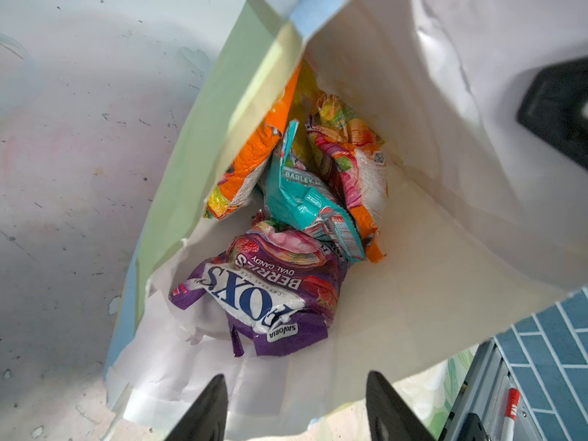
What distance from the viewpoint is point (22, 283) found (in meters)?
0.160

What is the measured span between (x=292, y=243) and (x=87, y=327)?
15.3 centimetres

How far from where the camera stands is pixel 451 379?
1.274ft

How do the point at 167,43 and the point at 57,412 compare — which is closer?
the point at 57,412

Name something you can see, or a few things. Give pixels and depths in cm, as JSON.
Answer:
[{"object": "purple candy packet", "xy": [258, 301], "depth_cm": 13.9}]

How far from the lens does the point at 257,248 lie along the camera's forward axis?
6.30 inches

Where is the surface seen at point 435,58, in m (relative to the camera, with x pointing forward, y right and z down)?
(0.076, 0.041, -0.044)

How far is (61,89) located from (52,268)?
0.149m

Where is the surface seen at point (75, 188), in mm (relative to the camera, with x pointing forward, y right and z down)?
(199, -173, -23)

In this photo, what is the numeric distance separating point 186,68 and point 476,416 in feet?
2.082

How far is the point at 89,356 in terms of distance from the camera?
0.162 metres

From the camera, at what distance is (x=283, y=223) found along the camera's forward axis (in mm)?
179

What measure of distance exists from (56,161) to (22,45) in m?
0.103

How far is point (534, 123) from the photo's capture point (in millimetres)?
70

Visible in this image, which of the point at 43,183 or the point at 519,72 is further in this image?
the point at 43,183

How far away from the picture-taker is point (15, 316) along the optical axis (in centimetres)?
15.2

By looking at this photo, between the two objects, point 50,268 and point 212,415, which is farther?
point 50,268

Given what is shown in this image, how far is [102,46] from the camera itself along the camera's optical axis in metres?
0.262
